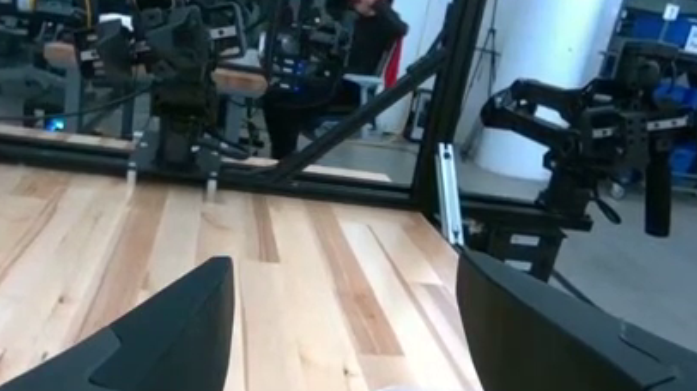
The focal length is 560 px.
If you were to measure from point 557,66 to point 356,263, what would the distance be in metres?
3.67

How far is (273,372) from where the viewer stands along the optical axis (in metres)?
0.41

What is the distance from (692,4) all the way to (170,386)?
5.00 meters

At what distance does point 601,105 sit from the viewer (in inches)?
30.98

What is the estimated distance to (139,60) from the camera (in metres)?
0.56

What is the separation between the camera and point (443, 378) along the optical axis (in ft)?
1.47

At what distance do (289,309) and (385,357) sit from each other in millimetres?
95

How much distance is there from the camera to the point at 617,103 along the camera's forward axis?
0.77m

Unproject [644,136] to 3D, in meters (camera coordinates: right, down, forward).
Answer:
(0.371, -0.075, 0.738)

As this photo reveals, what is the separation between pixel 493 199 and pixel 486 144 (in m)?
2.91

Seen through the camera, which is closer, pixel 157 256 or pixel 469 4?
pixel 157 256

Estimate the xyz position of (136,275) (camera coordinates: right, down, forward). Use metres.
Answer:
(-0.194, 0.073, 0.492)

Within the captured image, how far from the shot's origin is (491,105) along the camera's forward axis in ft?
3.06

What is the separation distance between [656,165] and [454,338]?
16.83 inches

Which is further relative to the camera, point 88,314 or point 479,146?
point 479,146

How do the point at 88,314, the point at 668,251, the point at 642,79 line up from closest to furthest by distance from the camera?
the point at 88,314, the point at 642,79, the point at 668,251

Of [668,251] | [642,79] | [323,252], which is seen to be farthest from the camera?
[668,251]

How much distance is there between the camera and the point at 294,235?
0.66 metres

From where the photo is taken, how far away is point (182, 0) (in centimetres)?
57.6

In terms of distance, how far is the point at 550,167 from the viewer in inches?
32.65

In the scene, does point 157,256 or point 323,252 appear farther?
point 323,252

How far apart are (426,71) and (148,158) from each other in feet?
1.26

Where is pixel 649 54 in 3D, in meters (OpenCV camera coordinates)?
(0.394, -0.187, 0.767)
